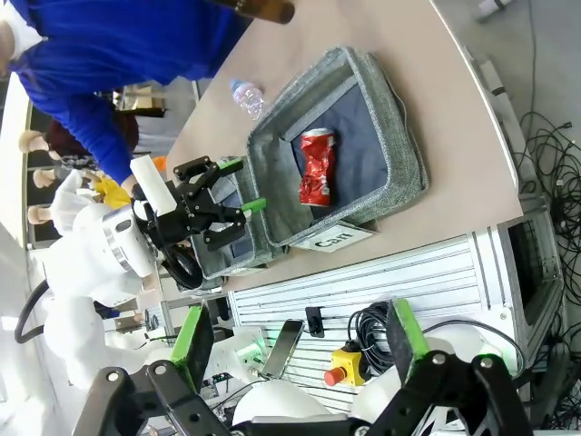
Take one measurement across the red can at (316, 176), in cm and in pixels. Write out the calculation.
Physical span ≈ 12.1 cm
Edges: (315, 205), (318, 129)
Apparent span = sqrt((318 - 315)^2 + (205 - 129)^2) = 76 px
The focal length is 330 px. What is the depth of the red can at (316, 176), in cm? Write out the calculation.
Distance from the camera = focal length * physical span / apparent span = 330 * 12.1 / 76 = 52.5 cm
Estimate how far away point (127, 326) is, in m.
5.077
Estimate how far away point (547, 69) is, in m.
0.818
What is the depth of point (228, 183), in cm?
79.1
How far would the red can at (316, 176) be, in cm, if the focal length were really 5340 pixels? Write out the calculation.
Distance from the camera = focal length * physical span / apparent span = 5340 * 12.1 / 76 = 850.2 cm
